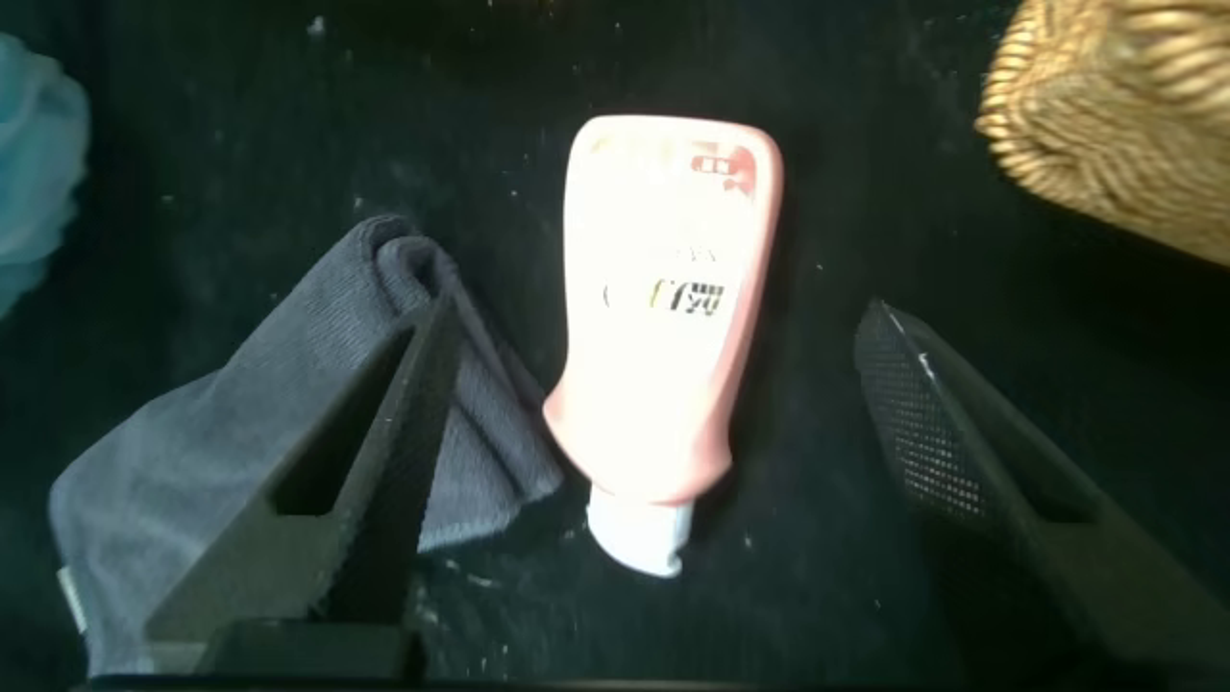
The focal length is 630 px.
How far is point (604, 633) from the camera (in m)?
0.193
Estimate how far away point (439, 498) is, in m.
0.168
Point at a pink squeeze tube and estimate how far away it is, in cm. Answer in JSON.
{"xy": [662, 375], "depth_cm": 15.4}
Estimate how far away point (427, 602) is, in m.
0.208
